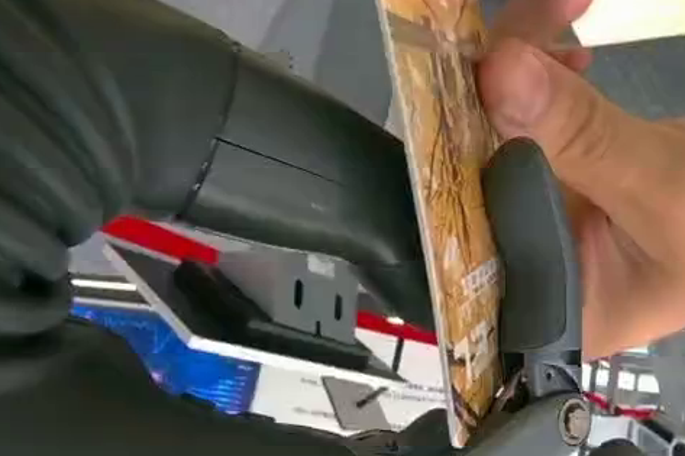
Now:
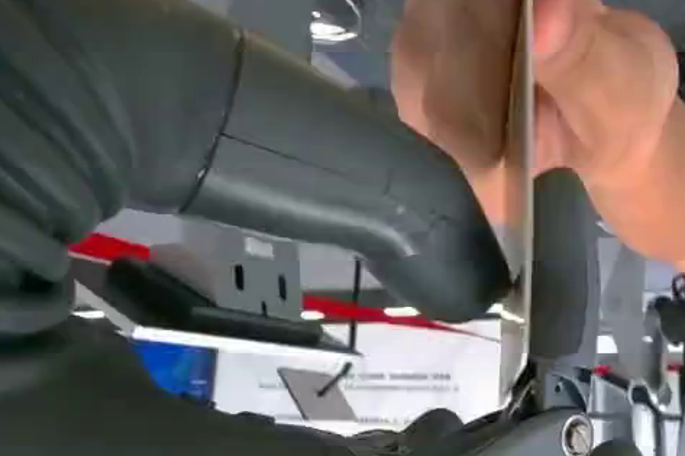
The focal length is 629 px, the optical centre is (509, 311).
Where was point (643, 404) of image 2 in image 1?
out of view
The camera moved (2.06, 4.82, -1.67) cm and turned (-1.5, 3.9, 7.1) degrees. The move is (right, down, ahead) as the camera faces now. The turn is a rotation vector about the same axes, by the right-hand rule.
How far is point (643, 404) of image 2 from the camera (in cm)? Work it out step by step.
In image 1: out of view, so can't triangulate
Depth by eye ≈ 156.7 cm
